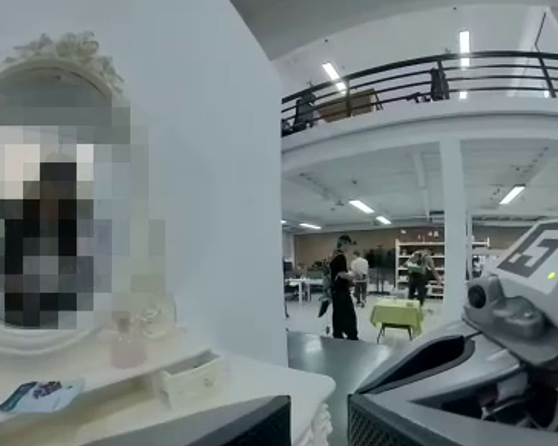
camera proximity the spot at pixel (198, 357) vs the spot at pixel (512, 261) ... The spot at pixel (512, 261)
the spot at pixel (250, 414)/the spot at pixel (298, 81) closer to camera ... The spot at pixel (250, 414)
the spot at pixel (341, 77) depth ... 127 inches
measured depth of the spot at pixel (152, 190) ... 24 inches
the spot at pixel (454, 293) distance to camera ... 75 inches
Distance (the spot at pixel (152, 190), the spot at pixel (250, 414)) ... 25 inches
